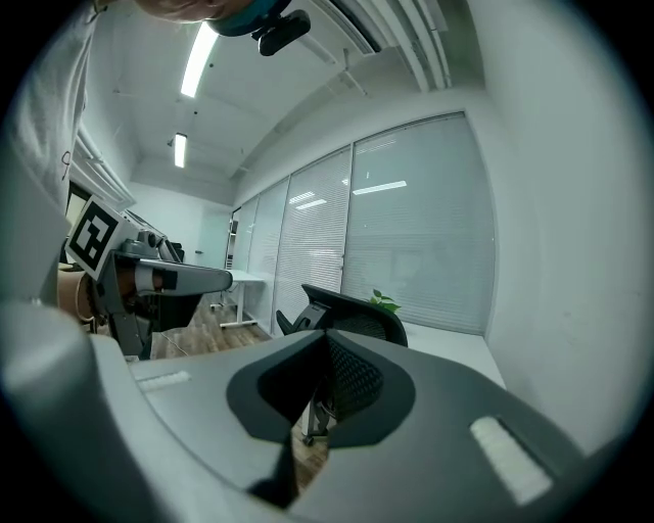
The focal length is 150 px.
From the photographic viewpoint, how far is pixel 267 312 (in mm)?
2074

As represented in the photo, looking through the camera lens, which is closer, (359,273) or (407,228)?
(407,228)

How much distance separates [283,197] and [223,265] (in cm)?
303.1

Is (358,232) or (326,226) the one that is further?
(326,226)

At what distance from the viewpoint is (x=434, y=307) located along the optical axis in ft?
2.684

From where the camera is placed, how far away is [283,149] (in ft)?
7.475

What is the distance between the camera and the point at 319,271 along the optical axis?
146.7cm

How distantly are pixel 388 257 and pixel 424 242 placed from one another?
0.264 m

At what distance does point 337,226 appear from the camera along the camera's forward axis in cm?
137.5

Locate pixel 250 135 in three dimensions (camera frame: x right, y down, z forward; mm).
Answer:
(-1455, -2288, 2271)

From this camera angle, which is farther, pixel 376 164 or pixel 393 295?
pixel 376 164

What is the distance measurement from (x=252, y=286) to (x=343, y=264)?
74.83 inches

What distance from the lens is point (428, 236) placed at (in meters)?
0.883

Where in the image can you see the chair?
[352,321]

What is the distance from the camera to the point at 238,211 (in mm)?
3680

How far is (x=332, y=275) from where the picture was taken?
1359 millimetres

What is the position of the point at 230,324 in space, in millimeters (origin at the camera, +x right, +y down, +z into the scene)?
(-1451, 998, 1958)

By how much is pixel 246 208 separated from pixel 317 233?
244.9 centimetres
